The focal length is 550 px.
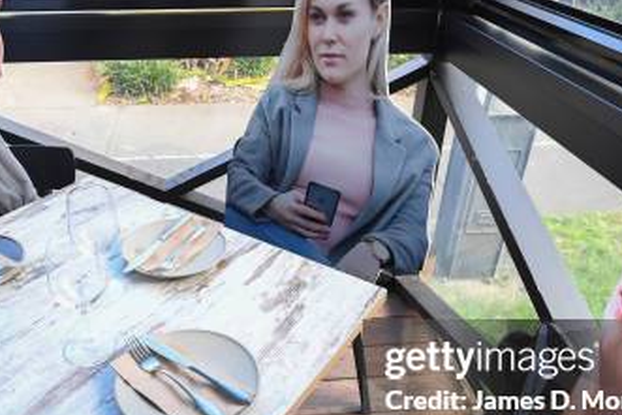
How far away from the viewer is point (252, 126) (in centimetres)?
168

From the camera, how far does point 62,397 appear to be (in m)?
0.83

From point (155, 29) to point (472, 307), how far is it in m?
1.75

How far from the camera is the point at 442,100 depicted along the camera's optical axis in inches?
87.8

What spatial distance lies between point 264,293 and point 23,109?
5.50 feet

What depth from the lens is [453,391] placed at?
6.58 ft

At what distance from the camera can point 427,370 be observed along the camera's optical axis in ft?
6.84

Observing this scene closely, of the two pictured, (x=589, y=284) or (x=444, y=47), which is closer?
(x=589, y=284)

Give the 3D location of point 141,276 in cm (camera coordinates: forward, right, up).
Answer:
(112, -36, -15)

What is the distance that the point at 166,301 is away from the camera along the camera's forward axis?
3.47 feet

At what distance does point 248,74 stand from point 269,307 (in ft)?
4.67

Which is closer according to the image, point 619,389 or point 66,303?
point 619,389

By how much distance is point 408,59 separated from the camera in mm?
2336

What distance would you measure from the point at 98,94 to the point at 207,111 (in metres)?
0.46

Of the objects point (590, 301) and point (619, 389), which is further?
point (590, 301)

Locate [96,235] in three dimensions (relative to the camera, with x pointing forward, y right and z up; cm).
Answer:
(122, -49, -7)

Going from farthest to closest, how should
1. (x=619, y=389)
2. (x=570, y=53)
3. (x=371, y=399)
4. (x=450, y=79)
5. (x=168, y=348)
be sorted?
(x=450, y=79) → (x=371, y=399) → (x=570, y=53) → (x=168, y=348) → (x=619, y=389)

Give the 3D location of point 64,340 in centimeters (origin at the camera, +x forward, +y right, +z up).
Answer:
(94, -45, -24)

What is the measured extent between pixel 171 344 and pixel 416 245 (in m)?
0.84

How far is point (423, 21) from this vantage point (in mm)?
2168

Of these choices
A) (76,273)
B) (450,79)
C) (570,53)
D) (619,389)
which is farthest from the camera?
(450,79)

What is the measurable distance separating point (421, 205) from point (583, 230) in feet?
1.60

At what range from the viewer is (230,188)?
1660 mm
